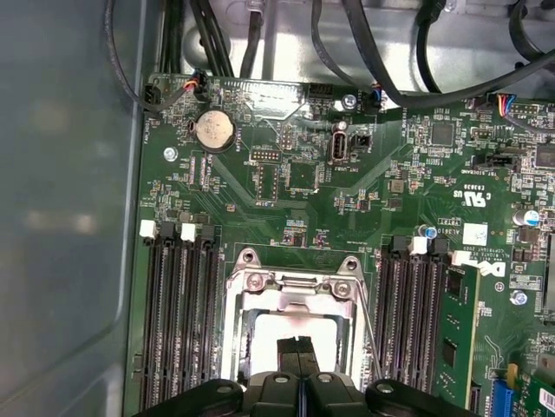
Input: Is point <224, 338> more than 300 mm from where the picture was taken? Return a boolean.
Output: False
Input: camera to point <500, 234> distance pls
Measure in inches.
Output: That's 7.3 in.
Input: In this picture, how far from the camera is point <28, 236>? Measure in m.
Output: Close to 0.110 m.
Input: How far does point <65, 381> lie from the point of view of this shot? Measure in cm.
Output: Close to 13.8 cm.
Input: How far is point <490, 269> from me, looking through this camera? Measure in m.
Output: Around 0.186 m.
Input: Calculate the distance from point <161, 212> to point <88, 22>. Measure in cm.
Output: About 9.2 cm.
